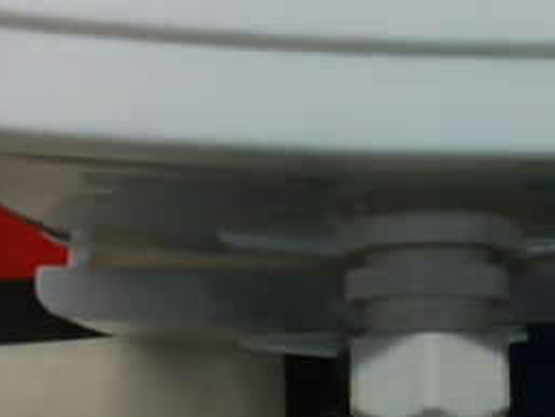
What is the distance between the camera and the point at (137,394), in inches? Around 12.6 in
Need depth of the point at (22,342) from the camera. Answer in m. Around 0.323 m
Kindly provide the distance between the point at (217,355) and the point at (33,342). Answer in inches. Around 2.2 in
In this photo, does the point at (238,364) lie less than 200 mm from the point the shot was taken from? No
